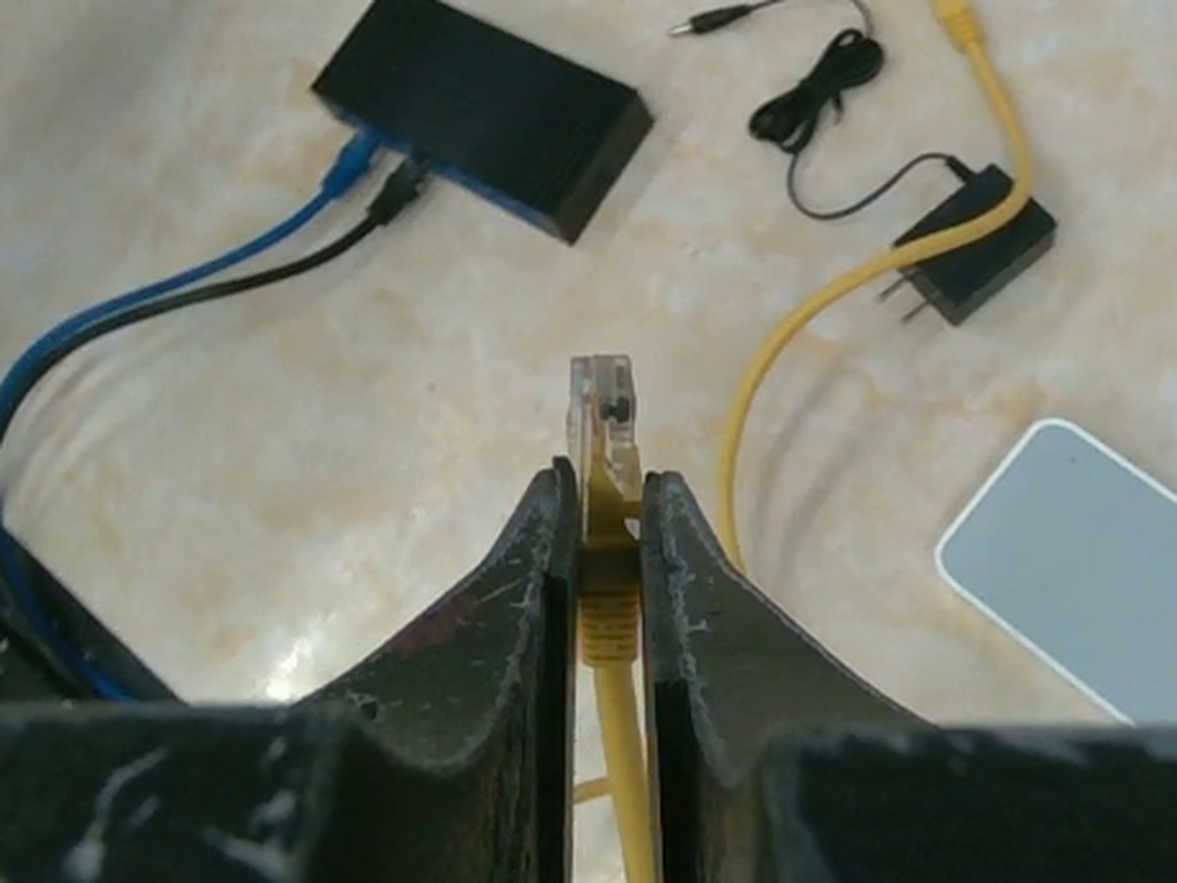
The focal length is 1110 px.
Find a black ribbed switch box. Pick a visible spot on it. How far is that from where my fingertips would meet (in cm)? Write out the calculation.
Where the fingertips would meet: at (616, 491), depth ≈ 14.9 cm
Black ribbed switch box: at (528, 126), depth ≈ 45.6 cm
Forward = object depth − fingertip depth = 45.6 − 14.9 = 30.7 cm
Right of the fingertips ≈ -4.4 cm
Down from the fingertips ≈ -10.7 cm
Straight-line distance = √(forward² + right² + down²) = √(30.7² + (-4.4)² + (-10.7)²) = 32.8 cm
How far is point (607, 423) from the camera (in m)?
0.137
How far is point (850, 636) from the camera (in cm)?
39.1
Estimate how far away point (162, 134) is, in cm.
53.6
